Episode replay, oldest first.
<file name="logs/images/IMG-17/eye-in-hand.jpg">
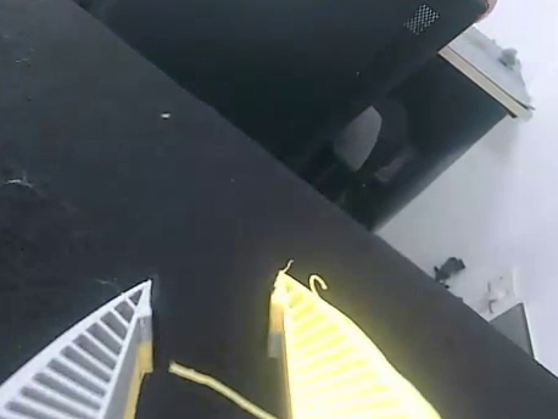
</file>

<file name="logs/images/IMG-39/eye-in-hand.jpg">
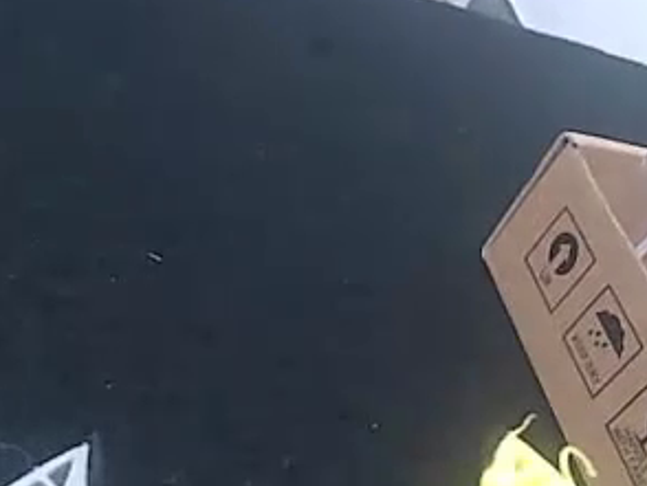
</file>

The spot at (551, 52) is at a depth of 21.2 inches.
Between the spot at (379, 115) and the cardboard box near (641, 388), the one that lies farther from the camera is the spot at (379, 115).
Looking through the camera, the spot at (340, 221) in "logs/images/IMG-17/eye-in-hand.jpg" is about 19.2 inches away.
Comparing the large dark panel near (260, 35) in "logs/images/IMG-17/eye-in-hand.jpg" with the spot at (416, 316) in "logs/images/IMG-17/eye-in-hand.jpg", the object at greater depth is the large dark panel near (260, 35) in "logs/images/IMG-17/eye-in-hand.jpg".
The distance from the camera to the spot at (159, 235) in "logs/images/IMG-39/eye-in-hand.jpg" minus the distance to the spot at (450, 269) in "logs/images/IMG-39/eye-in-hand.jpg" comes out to -2.1 inches.
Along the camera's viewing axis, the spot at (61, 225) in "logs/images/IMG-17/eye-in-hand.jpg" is 11.6 inches out.
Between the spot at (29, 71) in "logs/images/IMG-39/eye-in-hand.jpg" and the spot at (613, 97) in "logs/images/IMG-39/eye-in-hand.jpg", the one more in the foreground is the spot at (29, 71) in "logs/images/IMG-39/eye-in-hand.jpg".
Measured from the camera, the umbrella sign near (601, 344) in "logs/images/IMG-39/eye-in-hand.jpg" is 12.9 inches away.
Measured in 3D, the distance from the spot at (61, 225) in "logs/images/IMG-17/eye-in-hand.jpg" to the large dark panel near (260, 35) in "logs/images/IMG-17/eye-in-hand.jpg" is 19.1 inches.
